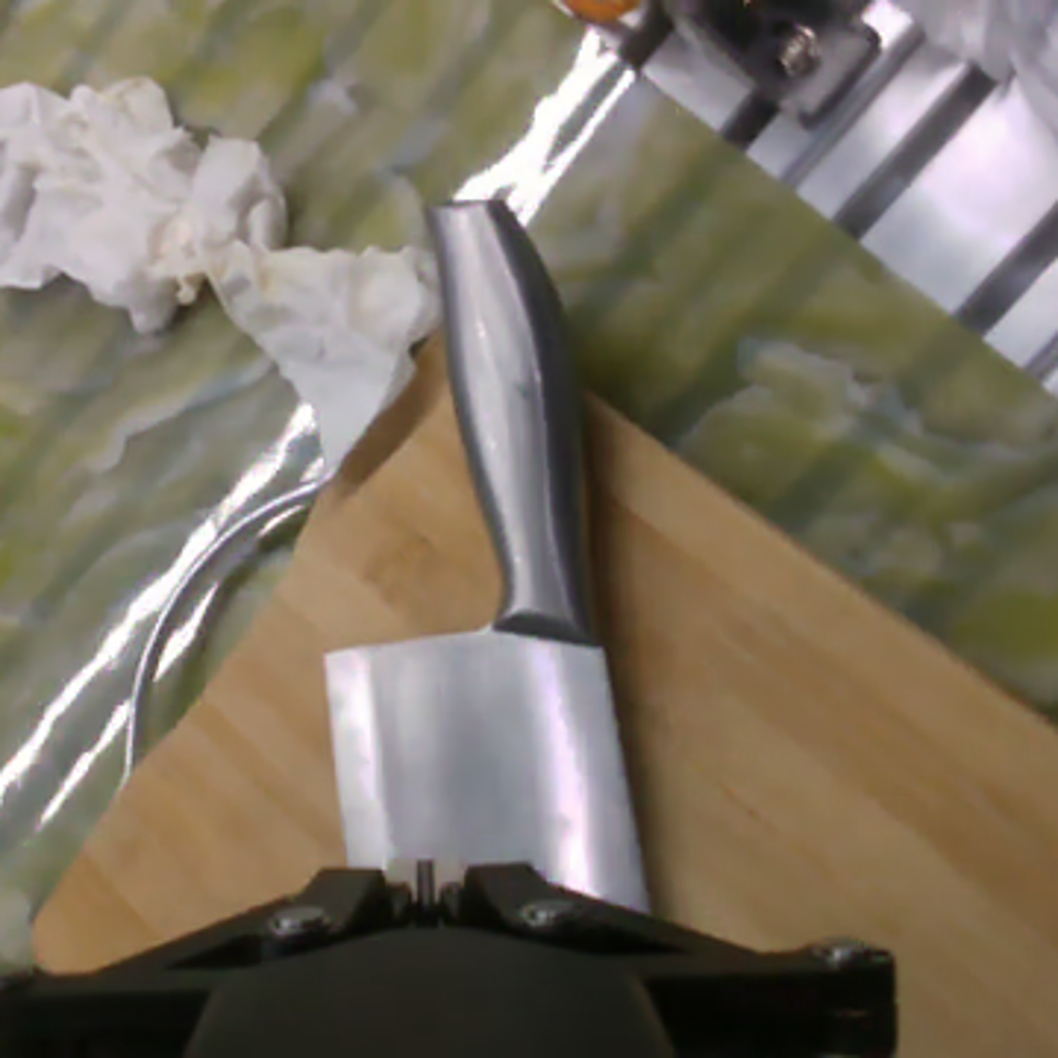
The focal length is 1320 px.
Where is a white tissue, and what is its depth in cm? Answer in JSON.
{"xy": [83, 192], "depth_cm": 42.5}
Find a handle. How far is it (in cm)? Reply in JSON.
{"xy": [509, 362], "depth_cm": 33.5}
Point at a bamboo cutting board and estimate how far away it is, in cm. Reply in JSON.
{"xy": [868, 806], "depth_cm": 30.8}
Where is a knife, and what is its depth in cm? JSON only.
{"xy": [471, 715], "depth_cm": 34.1}
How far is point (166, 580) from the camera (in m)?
0.418
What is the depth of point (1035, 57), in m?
0.316
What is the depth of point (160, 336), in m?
0.427
